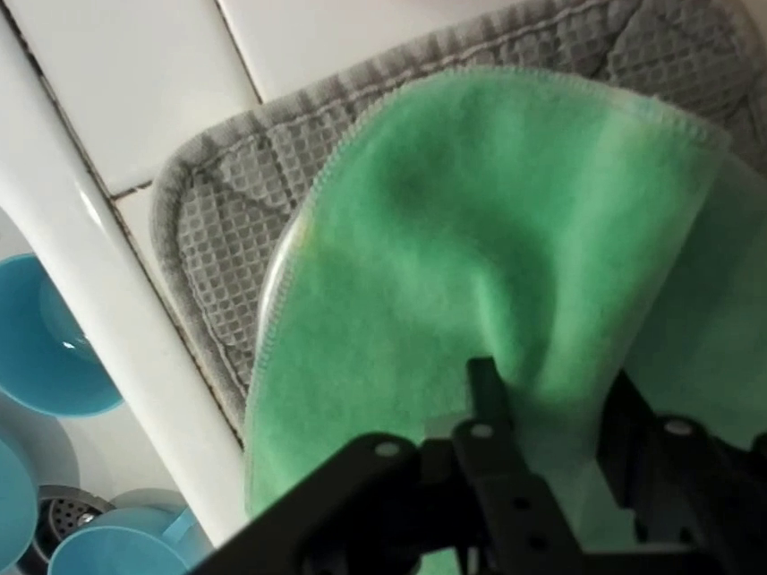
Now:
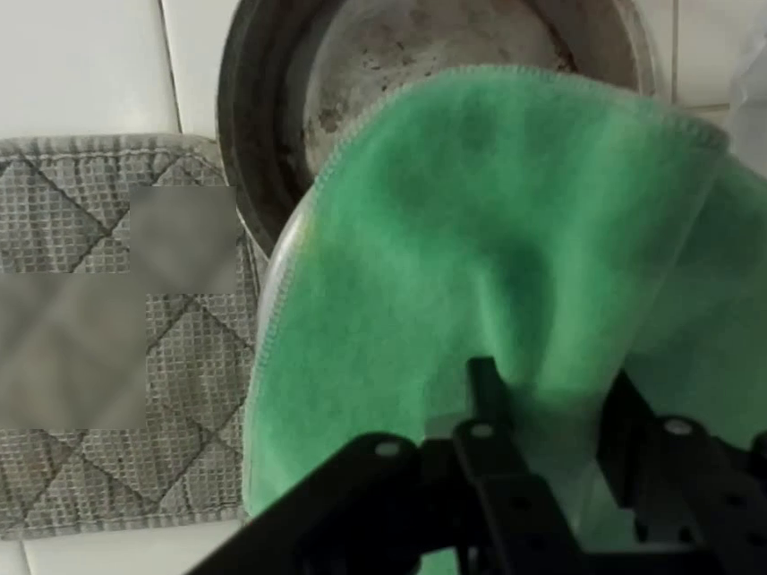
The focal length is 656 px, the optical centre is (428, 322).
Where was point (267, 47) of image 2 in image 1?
out of view
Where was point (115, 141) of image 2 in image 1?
[544, 1]
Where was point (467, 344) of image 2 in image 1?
moved
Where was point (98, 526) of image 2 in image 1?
hidden
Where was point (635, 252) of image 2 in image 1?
moved
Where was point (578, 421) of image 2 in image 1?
moved
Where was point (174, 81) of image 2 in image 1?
out of view
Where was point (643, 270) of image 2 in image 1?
moved
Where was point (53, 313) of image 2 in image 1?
hidden
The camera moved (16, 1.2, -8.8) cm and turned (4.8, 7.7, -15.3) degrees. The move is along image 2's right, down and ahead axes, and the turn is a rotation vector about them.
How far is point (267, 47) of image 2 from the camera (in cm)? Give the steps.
Same point in image 1: out of view, so can't triangulate
Estimated depth ≈ 25.1 cm
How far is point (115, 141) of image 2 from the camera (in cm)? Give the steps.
Same point in image 1: (544, 1)
Lens distortion: small
Corrected for the turn = (544, 1) rotated by (-4.8, -7.7, 15.3) degrees = (522, 100)
Disparity in x = 522 - 115 = 407 px
Pixels from centre = 522 - 428 = 94 px
Depth = (focal length × move right - pixels from centre × move ahead) / disparity = (656 × 16 - 94 × (-8.8)) / 407 = (10496 - (-827.2)) / 407 = 11323.2 / 407 = 27.8 cm
